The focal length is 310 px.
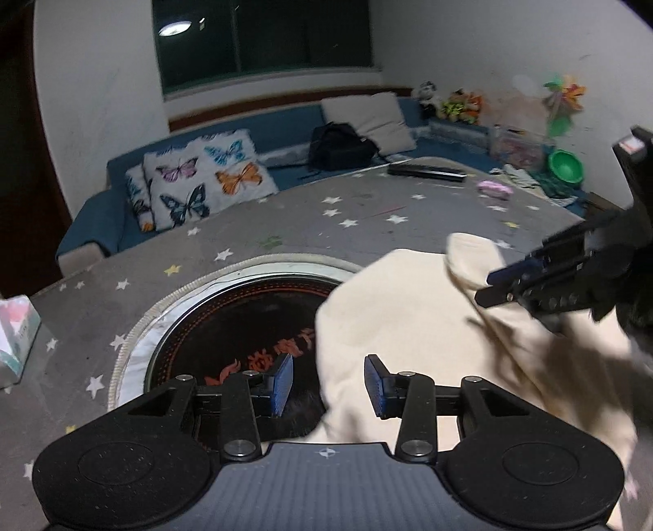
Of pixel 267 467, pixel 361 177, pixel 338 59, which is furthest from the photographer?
pixel 338 59

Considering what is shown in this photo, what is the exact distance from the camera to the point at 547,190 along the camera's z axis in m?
1.213

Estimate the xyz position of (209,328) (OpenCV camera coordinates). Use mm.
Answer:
(-121, 41, 287)

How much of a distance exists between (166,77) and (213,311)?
2446mm

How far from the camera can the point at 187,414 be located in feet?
0.243

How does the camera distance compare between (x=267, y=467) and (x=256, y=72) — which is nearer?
(x=267, y=467)

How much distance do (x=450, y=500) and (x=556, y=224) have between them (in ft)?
1.746

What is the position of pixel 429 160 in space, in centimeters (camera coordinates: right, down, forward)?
(24.1, -30.7, 66.3)

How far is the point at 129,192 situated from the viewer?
131.9cm

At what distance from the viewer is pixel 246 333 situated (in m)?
0.279

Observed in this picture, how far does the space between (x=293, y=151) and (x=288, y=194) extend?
4.478ft

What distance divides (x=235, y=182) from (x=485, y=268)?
127.5 cm

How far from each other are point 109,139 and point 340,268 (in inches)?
71.16

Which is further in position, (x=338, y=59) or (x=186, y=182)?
(x=338, y=59)

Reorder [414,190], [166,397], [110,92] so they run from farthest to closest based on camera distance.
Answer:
1. [110,92]
2. [414,190]
3. [166,397]

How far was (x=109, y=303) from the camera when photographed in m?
0.323

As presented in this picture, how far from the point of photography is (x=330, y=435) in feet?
0.602

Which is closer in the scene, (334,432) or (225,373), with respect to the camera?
(334,432)

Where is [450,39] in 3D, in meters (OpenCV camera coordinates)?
(0.946, -1.932, 1.634)

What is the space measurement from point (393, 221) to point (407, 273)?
0.145 m

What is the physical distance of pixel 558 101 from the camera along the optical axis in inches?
47.23

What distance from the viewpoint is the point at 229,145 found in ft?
4.524

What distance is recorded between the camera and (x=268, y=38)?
6.282ft
